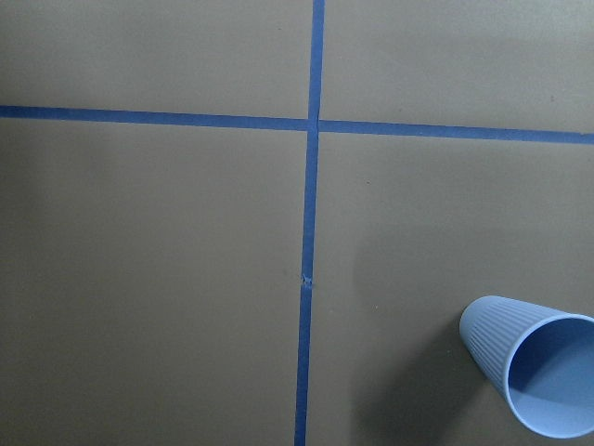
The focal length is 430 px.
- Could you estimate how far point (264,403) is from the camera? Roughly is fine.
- 39 centimeters
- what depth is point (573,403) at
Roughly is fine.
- 31 centimeters
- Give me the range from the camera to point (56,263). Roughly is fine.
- 37 centimeters
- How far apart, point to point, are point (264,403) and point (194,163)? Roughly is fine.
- 22 centimeters
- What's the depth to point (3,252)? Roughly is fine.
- 37 centimeters
